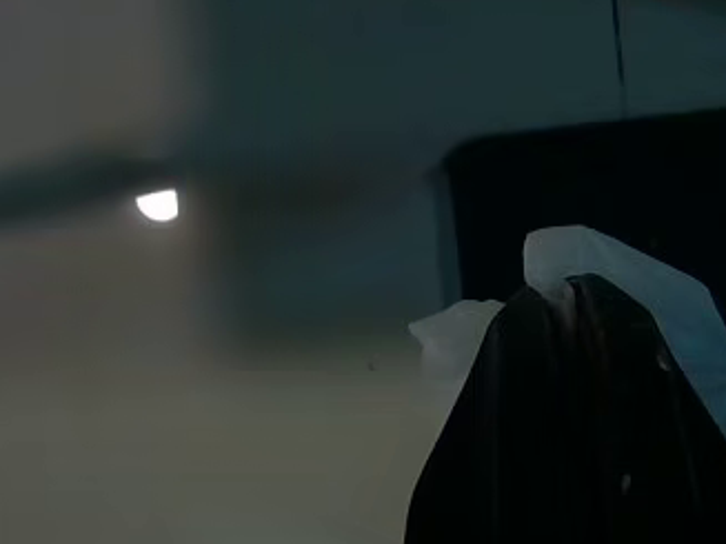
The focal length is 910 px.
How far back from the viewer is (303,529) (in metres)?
0.755

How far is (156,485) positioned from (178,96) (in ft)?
1.082

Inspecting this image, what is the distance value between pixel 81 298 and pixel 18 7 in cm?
27.2

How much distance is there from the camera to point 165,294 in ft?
2.612

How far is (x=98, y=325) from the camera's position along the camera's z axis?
818 millimetres

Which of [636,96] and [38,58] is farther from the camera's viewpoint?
[38,58]

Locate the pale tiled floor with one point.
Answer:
(49, 394)

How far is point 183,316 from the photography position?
79.0 centimetres

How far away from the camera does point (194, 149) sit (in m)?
0.788

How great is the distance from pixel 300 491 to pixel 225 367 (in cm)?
11.9

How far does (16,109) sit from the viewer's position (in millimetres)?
844

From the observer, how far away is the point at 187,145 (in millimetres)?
790

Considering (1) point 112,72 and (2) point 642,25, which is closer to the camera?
(2) point 642,25

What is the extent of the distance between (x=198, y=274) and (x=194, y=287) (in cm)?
1.2

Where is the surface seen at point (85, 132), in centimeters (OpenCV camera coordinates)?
(-24.2, -12.4, 82.3)

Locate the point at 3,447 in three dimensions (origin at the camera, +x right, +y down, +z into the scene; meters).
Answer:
(-0.312, 0.152, 0.850)

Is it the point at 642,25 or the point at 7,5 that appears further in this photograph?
the point at 7,5

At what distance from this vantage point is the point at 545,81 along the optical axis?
67.8 centimetres
